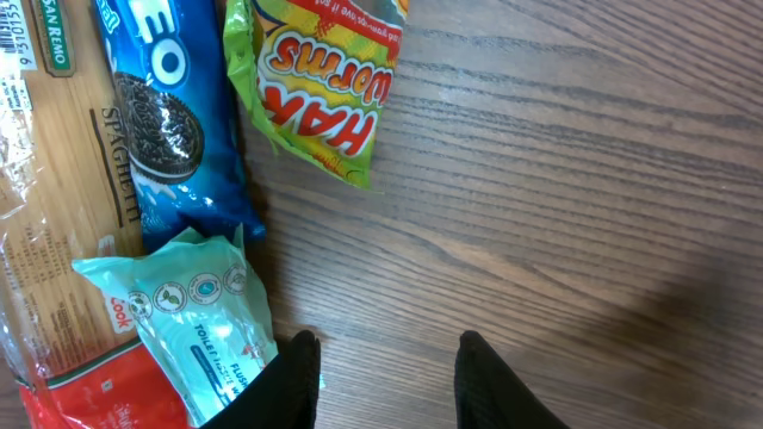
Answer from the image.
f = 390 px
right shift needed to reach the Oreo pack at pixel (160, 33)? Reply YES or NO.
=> NO
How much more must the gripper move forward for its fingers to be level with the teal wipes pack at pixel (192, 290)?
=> Roughly 2.8 inches
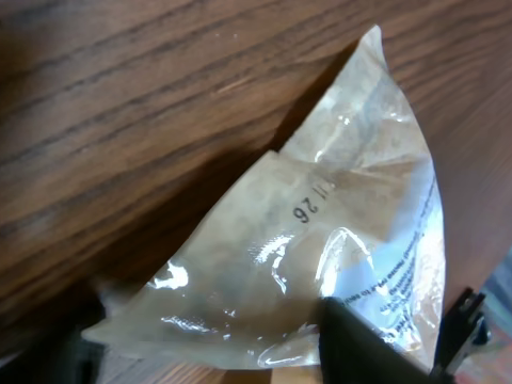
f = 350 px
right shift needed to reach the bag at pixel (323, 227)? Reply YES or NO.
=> YES
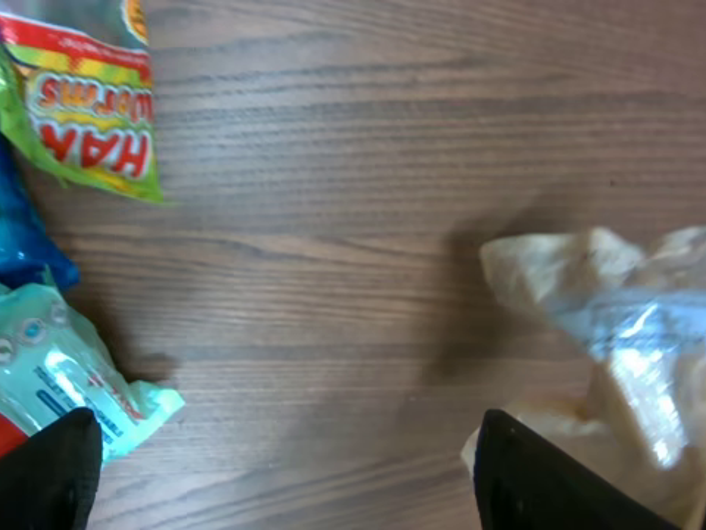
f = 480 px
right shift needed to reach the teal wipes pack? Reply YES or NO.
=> NO
